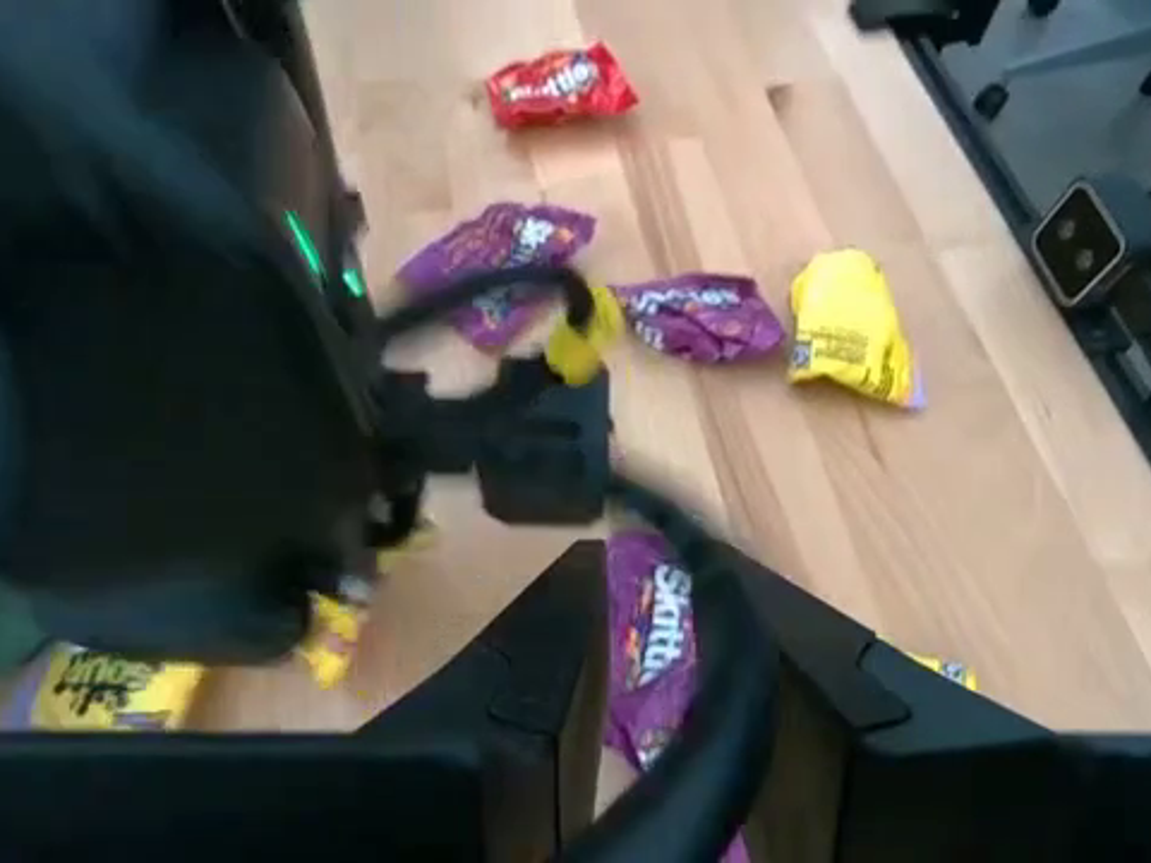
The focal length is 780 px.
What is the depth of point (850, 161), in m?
0.425
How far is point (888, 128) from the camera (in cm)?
43.7
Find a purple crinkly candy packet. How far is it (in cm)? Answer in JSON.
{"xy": [653, 682], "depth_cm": 28.3}
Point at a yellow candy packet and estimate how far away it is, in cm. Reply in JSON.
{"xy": [852, 351], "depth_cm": 33.6}
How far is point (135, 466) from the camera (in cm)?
10.1
